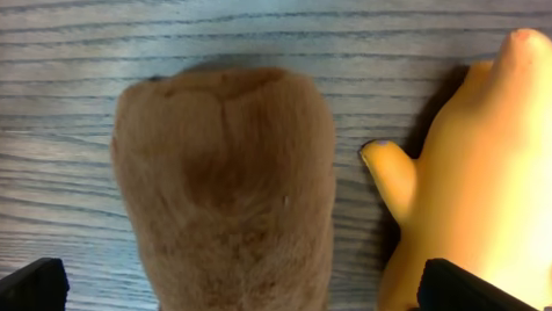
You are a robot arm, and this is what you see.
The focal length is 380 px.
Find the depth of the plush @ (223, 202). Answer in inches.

3.9in

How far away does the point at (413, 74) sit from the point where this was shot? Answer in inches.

7.0in

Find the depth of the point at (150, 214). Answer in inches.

4.1in

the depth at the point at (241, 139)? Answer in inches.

4.0in

